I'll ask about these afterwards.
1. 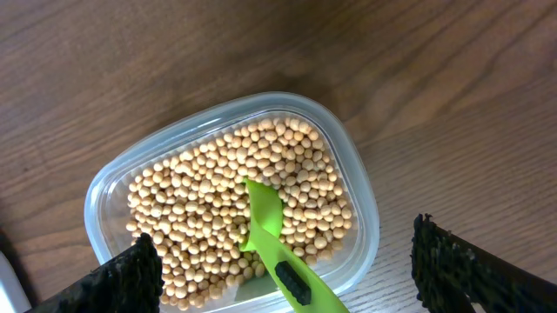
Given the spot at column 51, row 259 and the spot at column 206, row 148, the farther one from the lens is the spot at column 51, row 259.
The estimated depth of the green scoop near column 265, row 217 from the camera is 16.8 centimetres.
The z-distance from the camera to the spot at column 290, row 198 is 17.4 centimetres.
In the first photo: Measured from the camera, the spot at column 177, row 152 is 17.5 centimetres away.
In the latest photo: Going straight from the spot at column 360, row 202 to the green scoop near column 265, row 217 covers 5.8 centimetres.
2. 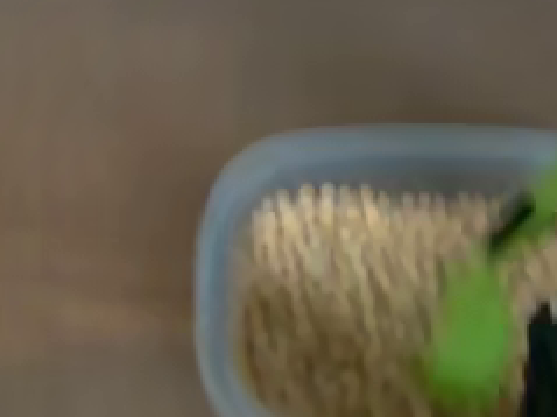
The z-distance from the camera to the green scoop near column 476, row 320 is 27.5 centimetres.
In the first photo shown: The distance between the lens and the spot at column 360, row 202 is 14.1 centimetres.
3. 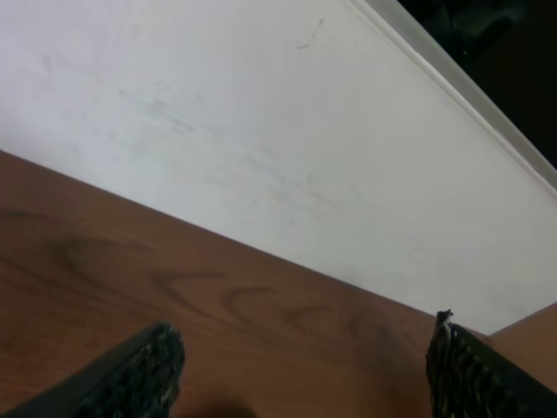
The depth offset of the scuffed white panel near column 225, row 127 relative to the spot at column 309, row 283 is -20.3 centimetres.
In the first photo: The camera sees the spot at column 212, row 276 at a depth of 18.4 centimetres.
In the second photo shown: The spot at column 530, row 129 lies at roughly 38.3 centimetres from the camera.
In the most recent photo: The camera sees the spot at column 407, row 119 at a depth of 44.6 centimetres.
